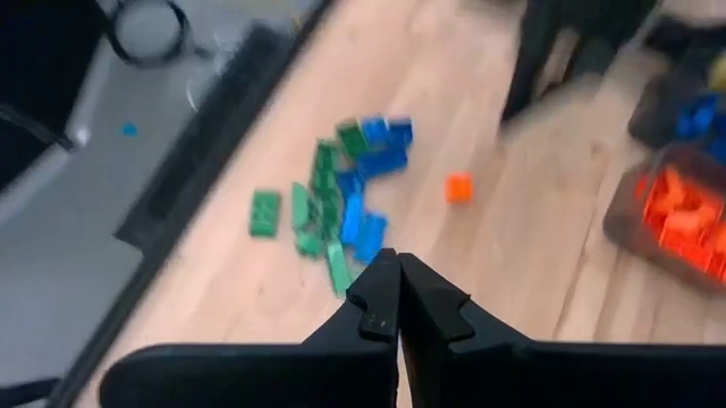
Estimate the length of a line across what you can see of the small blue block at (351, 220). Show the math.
True size ≈ 6.6 cm
Endpoints: (347, 243), (357, 193)
Size in the image = √((357 - 347)² + (243 - 193)²) = 51 px
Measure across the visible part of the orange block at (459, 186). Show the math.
True size ≈ 4.0 cm
Endpoints: (459, 173), (459, 202)
Size in the image = 202 - 173 = 29 px
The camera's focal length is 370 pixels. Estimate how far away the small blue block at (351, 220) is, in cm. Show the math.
Depth = focal length × true size / size in the image = 370 × 6.6 / 51 = 47.9 cm
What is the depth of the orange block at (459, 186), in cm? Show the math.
Depth = focal length × true size / size in the image = 370 × 4.0 / 29 = 51.0 cm
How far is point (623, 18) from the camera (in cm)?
22.0
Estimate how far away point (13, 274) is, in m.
1.268
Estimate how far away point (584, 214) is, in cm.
51.8
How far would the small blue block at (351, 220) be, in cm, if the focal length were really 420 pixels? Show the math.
Depth = focal length × true size / size in the image = 420 × 6.6 / 51 = 54.4 cm
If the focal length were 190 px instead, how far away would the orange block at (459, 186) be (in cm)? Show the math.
Depth = focal length × true size / size in the image = 190 × 4.0 / 29 = 26.2 cm
